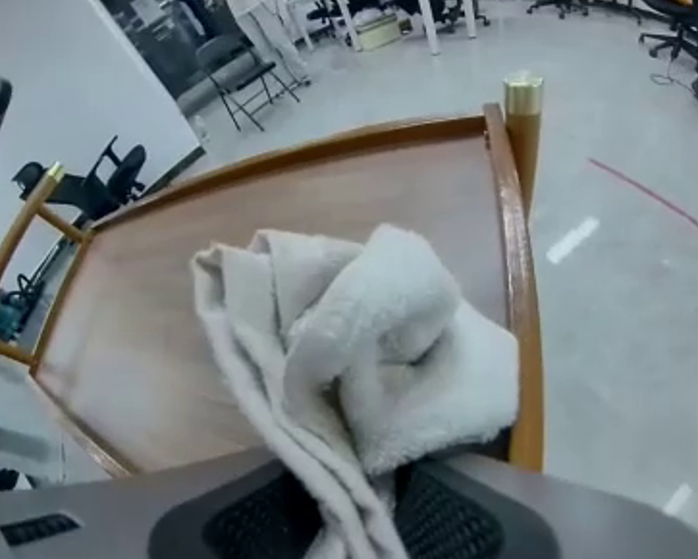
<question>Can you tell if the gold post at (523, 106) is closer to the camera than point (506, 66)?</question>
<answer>Yes</answer>
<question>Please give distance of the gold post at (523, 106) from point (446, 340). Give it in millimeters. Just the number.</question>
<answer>166</answer>
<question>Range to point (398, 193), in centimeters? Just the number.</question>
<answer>20.3</answer>
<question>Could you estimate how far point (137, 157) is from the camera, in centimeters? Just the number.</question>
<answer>181.3</answer>
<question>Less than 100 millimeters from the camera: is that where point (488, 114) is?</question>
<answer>No</answer>
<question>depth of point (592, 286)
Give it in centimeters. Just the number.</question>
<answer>71.3</answer>
